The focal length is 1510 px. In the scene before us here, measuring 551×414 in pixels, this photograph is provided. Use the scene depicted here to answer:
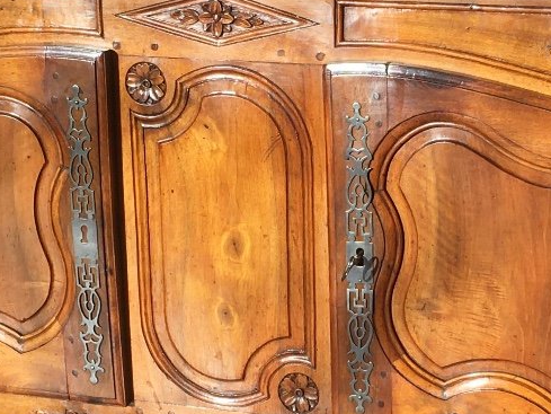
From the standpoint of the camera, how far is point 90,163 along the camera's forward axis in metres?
2.12

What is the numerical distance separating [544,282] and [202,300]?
0.49 metres

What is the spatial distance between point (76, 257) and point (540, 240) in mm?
666

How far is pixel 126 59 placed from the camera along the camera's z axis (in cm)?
208

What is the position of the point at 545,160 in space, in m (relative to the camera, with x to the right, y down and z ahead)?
(0.35, -0.06, 1.93)

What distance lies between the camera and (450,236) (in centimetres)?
200

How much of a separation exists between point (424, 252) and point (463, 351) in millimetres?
150

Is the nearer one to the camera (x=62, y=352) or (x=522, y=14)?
(x=522, y=14)

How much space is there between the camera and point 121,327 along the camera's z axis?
2.19 m

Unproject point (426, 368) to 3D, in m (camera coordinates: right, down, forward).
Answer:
(0.21, 0.22, 2.07)

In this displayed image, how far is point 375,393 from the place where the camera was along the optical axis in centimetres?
209

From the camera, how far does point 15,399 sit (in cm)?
230

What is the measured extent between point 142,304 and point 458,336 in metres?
0.46

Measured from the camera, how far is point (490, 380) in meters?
2.04

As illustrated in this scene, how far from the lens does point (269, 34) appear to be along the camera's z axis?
6.54ft

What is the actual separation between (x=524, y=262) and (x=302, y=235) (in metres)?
0.31

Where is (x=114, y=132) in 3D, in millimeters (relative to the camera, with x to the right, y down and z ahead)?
(-224, -103, 2111)

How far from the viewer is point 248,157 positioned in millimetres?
2055

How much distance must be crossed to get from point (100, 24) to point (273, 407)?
0.59 m
